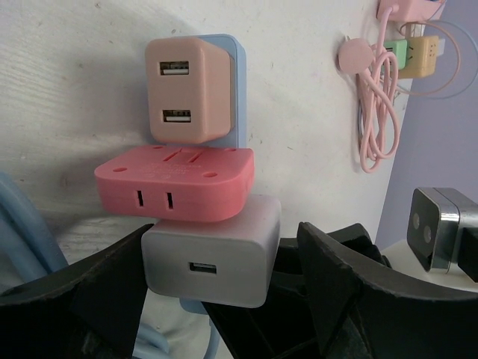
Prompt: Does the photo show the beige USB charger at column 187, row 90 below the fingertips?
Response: no

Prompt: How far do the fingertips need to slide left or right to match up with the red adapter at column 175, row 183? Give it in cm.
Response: 1.7 left

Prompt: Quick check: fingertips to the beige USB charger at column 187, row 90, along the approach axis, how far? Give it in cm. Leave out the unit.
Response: 2.4

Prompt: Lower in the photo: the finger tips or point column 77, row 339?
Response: point column 77, row 339

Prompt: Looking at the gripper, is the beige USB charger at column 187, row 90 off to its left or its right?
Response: left

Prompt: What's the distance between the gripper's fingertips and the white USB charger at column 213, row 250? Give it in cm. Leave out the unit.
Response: 3.4

